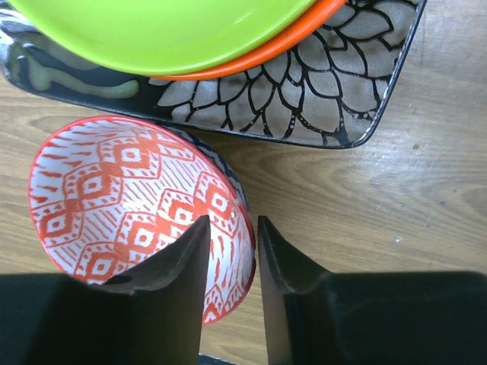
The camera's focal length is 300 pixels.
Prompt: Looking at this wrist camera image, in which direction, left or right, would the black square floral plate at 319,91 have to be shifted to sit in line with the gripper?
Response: Left.

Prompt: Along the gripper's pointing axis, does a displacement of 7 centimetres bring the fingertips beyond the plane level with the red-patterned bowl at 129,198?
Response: Yes.

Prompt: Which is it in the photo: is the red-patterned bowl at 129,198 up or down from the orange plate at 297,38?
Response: Down.

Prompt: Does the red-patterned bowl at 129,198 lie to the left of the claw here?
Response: Yes.

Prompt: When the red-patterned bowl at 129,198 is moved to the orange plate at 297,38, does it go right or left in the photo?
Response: Right.

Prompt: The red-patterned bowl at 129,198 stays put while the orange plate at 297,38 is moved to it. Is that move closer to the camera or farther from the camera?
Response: Farther.

